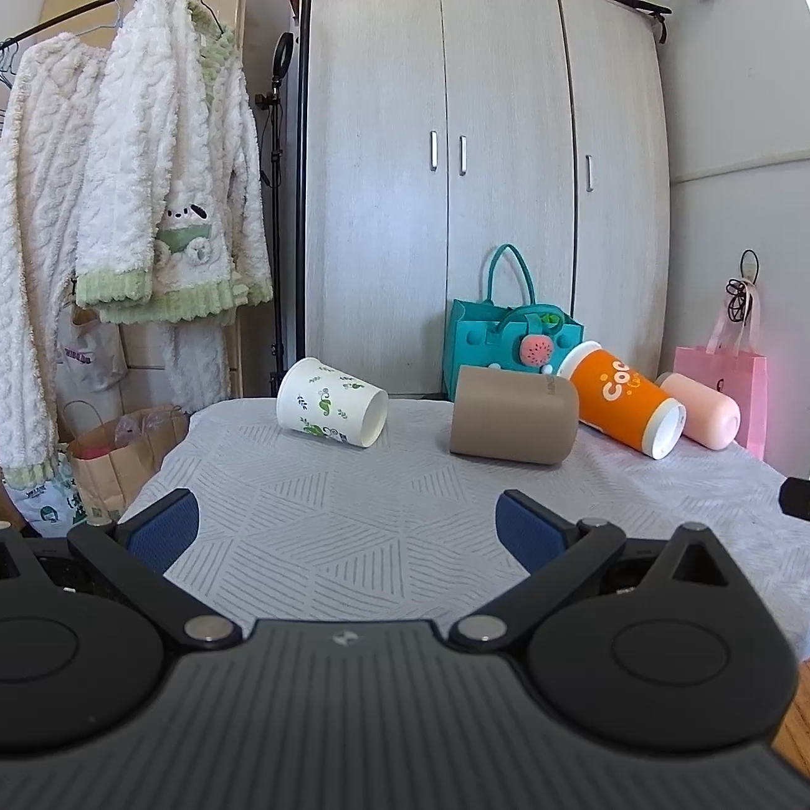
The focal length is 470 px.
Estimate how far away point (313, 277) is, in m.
1.048
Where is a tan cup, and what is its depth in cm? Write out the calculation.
Pixel: (508, 414)
Edges: (511, 460), (521, 372)
Size in pixels = √((521 - 511)² + (460 - 372)²) = 89 px
Physical size ≈ 7.2 cm
Depth = focal length × physical size / size in pixels = 470 × 7.2 / 89 = 38.0 cm
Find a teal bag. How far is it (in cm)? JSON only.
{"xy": [483, 333], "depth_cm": 90.1}
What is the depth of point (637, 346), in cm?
113.0
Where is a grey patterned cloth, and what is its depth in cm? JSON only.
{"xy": [324, 529], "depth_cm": 28.0}
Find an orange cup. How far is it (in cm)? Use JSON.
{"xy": [622, 403], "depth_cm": 38.7}
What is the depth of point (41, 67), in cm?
58.7
